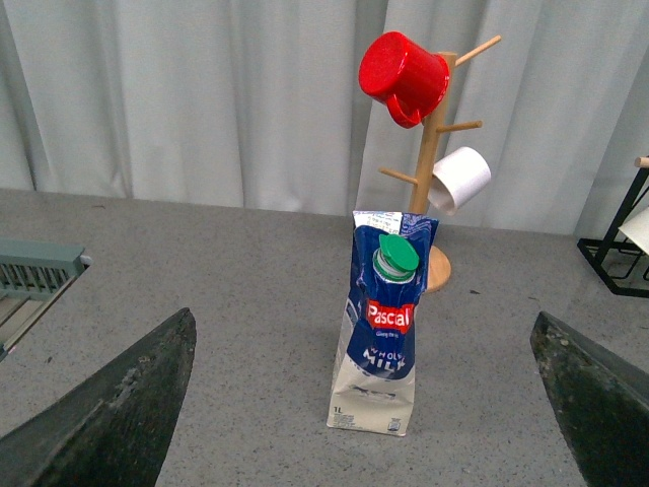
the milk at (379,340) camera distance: 0.282 m
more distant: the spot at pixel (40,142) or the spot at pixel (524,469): The spot at pixel (40,142)
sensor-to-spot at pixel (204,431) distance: 0.368 m
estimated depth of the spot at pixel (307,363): 0.440 m
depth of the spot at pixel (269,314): 0.501 m
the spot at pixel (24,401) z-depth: 0.383 m
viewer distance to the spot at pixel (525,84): 0.585 m
